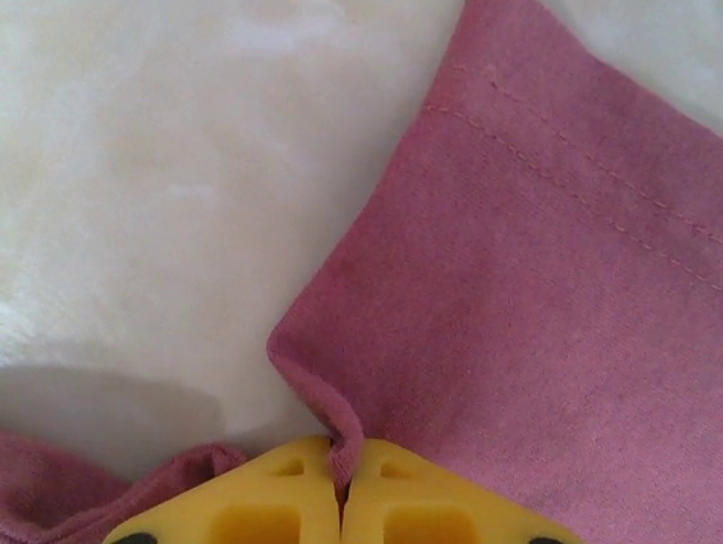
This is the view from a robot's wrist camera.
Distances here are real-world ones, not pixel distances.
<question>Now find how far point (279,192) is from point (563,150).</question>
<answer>0.044 m</answer>
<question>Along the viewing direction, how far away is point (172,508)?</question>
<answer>0.070 m</answer>
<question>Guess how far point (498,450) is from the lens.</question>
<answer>0.102 m</answer>
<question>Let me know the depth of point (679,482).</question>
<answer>0.108 m</answer>
